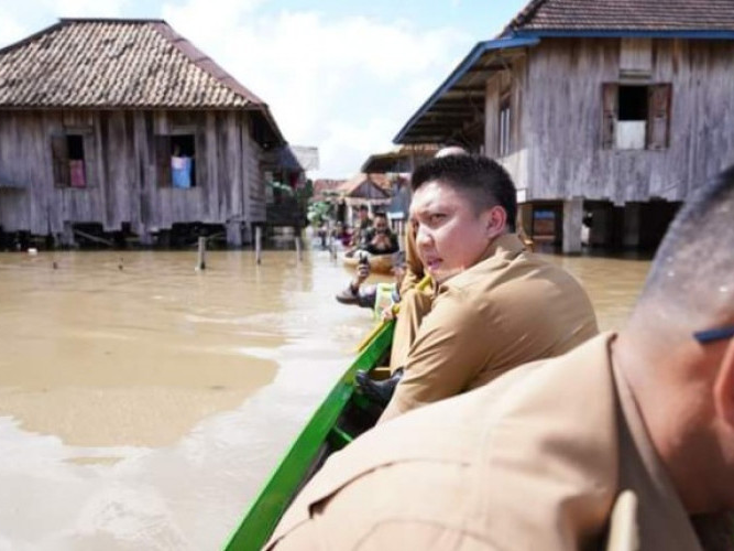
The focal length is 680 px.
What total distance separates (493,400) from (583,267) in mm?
12799

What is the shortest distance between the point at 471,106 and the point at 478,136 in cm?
167

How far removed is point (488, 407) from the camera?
2.67 feet

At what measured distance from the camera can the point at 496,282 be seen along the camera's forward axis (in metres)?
1.97

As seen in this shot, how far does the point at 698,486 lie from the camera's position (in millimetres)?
798

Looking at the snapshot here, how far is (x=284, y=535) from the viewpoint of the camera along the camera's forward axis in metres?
0.87

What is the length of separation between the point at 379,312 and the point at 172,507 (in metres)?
2.69

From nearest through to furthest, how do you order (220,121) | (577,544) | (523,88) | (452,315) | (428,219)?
(577,544), (452,315), (428,219), (523,88), (220,121)

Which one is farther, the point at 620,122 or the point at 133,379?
the point at 620,122

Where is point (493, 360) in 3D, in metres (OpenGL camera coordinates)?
(0.36, -0.24, -1.94)

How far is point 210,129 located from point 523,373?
18528 millimetres

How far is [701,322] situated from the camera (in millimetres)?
779

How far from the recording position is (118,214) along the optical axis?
1867 cm

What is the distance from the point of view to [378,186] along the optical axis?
36.2m

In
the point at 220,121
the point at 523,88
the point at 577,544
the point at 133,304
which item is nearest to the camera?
the point at 577,544

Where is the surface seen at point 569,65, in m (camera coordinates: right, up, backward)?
(4.05, 4.19, -13.58)

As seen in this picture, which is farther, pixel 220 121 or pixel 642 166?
pixel 220 121

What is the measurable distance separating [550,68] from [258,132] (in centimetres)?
1136

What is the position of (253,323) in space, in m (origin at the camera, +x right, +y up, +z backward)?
(-1.39, -0.59, -8.34)

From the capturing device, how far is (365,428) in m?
3.48

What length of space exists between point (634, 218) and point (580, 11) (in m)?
6.19

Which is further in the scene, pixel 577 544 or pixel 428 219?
pixel 428 219

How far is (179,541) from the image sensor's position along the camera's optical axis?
3166 millimetres
